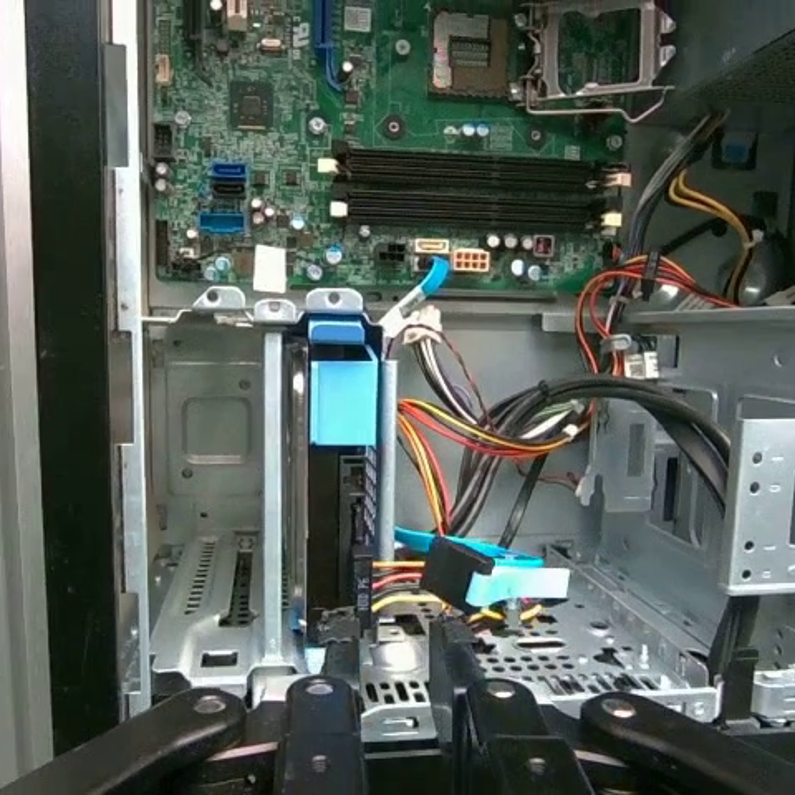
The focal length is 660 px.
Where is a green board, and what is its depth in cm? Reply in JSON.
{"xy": [201, 106], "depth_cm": 32.2}
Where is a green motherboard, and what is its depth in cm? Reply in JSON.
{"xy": [267, 86], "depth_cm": 32.4}
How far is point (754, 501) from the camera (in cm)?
21.9
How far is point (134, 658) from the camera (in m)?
0.19
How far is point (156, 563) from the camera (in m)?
0.32
